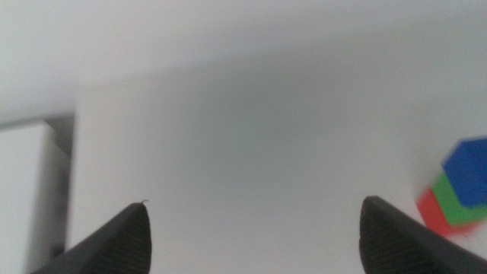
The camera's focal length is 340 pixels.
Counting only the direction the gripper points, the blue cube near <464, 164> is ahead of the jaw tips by 214 mm.
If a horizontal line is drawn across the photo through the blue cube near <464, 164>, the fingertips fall below it.
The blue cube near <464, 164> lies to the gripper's right.
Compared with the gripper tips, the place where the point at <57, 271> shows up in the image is lower.
